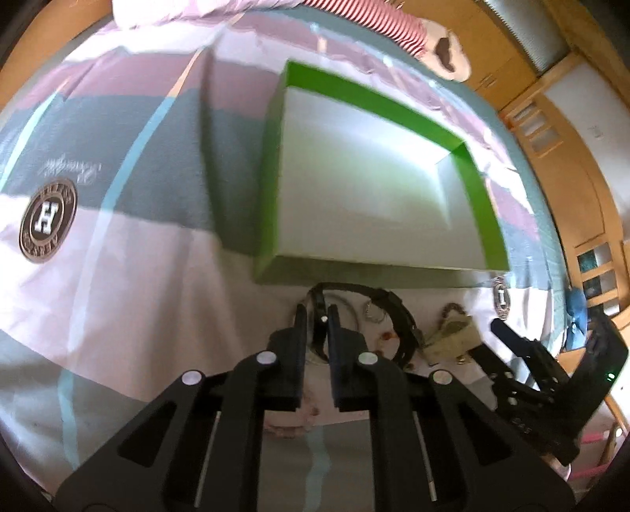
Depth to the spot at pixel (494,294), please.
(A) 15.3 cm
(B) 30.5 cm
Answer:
B
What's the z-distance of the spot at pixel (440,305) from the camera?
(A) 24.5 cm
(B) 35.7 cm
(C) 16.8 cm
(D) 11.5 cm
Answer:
A
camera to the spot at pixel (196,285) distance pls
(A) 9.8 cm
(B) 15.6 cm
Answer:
B
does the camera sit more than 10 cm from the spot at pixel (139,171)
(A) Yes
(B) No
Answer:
A
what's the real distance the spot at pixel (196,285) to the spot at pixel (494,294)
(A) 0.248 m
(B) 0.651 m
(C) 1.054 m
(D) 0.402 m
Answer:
D
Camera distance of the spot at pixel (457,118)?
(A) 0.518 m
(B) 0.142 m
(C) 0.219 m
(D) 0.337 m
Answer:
A
